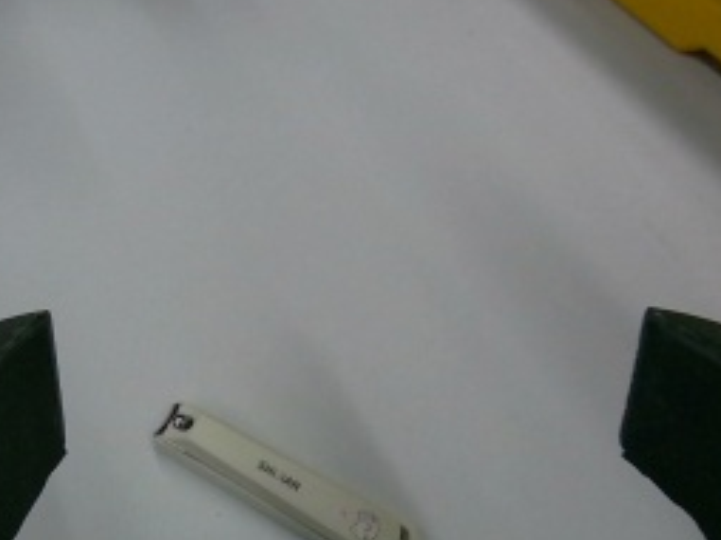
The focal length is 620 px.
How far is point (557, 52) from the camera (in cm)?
26.1
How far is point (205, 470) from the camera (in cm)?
16.2
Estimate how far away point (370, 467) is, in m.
0.17
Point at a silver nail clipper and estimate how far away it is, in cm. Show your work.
Location: (290, 498)
Edges: (273, 516), (302, 467)
Size in the image = √((302 − 273)² + (516 − 467)²) = 57 px
True size ≈ 1.4 cm
Depth = focal length × true size ÷ size in the image = 620 × 1.4 ÷ 57 = 15.2 cm
